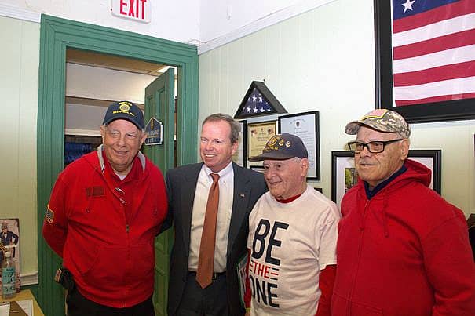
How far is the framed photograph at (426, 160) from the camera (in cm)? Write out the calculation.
Endpoints: (440, 149), (440, 194)
Physical span ≈ 18.0 cm
Apparent span = 194 - 149 = 45 px
Focal length ≈ 400 px
Distance from the camera = focal length · physical span / apparent span = 400 · 18.0 / 45 = 160.0 cm
